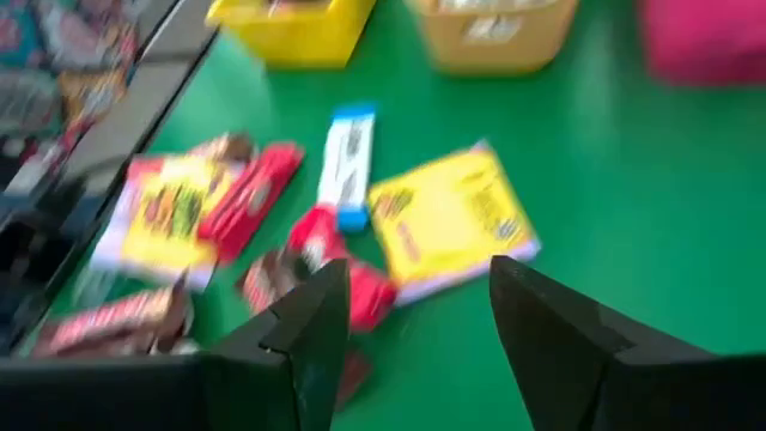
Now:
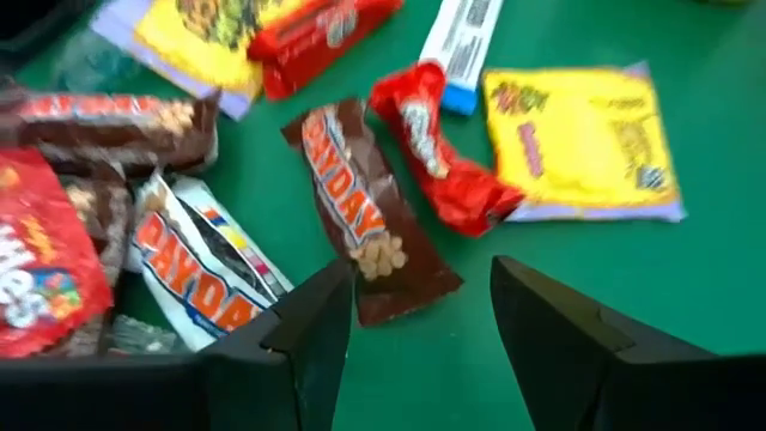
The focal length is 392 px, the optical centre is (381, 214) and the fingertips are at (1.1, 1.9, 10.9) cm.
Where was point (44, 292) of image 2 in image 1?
out of view
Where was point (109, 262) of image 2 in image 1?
out of view
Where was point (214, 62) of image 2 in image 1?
[177, 253]
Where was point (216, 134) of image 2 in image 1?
[191, 303]
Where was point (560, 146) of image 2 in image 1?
[431, 229]
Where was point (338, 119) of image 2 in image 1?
[263, 268]
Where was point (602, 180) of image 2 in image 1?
[468, 244]
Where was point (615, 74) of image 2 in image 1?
[464, 155]
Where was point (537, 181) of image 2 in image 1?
[418, 263]
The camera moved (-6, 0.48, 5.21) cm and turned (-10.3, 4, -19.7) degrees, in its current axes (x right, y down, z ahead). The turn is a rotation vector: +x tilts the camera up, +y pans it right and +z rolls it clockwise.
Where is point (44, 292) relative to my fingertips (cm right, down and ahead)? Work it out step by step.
Match in image 1: out of view, so can't triangulate
Estimated depth ≈ 12.4 cm
Right of the camera = (x - centre x) * depth / focal length = (44 - 381) * 12.4 / 392 = -10.7 cm
Down from the camera = (y - centre y) * depth / focal length = (292 - 214) * 12.4 / 392 = 2.5 cm
From the fingertips = (right, down, depth) - fingertips = (-10.7, 2.5, 12.4) - (1.1, 1.9, 10.9) = (-11.8, 0.6, 1.5) cm
If I closed now, would that point be between the fingertips? no
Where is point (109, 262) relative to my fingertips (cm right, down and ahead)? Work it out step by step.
Match in image 1: out of view, so can't triangulate
Estimated depth ≈ 13.6 cm
Right of the camera ≈ -9.6 cm
Down from the camera ≈ 1.7 cm
From the fingertips = (right, down, depth) - fingertips = (-9.6, 1.7, 13.6) - (1.1, 1.9, 10.9) = (-10.7, -0.2, 2.7) cm
If I closed now, would that point be between the fingertips? no
